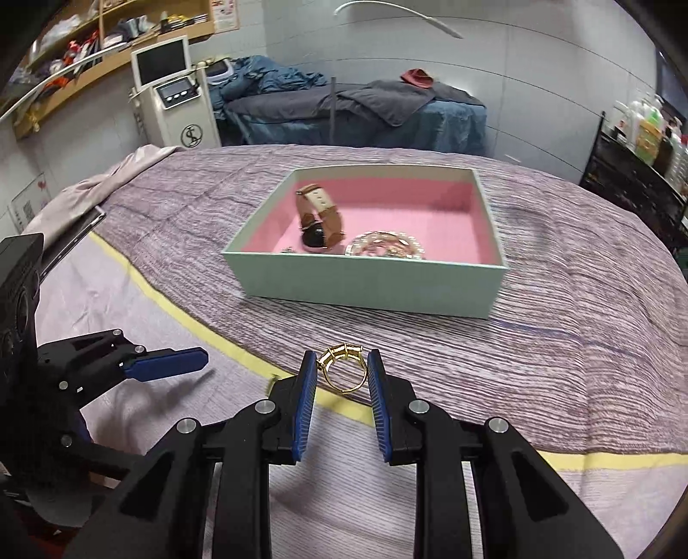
camera distance point (174,301) minus point (474,405): 9 centimetres
point (139,407) camera range: 14 centimetres
more distant of point (178,174) / point (515,312): Point (178,174)
point (132,389) observed depth: 15 centimetres
point (399,277) distance from viewpoint: 16 centimetres
